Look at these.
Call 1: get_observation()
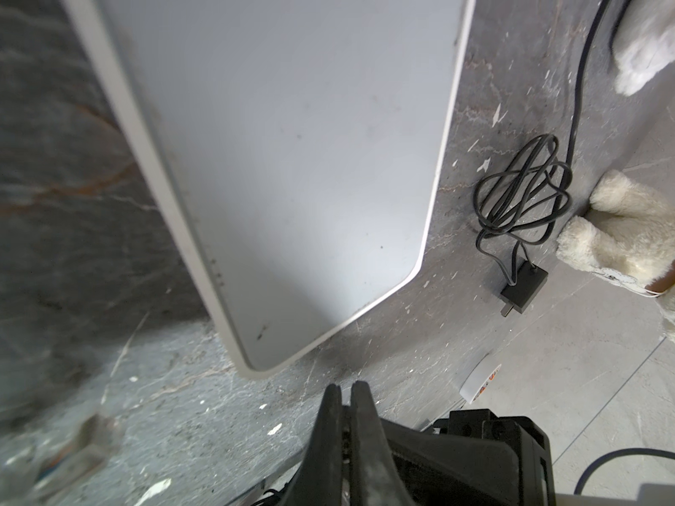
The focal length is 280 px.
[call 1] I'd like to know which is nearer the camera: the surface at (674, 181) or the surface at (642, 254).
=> The surface at (642, 254)
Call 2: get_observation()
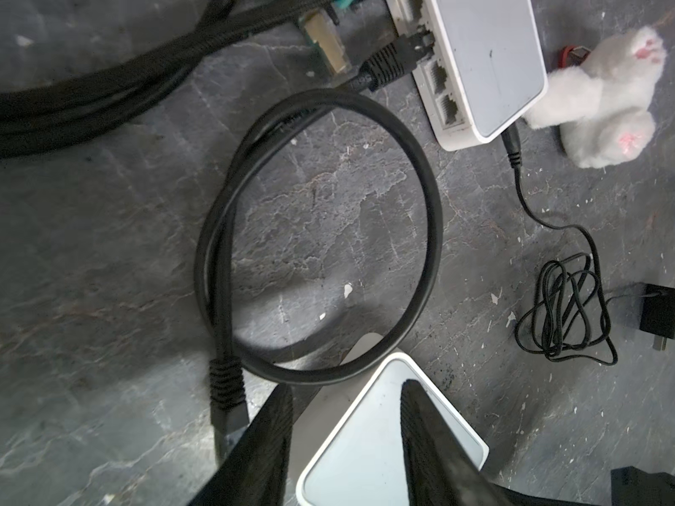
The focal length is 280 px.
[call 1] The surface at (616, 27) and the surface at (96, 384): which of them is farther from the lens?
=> The surface at (616, 27)
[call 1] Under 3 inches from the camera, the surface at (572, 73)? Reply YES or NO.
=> NO
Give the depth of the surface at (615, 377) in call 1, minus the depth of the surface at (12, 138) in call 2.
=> 16.7 inches
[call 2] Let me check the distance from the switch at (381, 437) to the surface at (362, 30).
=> 6.7 inches
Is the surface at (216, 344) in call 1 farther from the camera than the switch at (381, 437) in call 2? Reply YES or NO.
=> NO
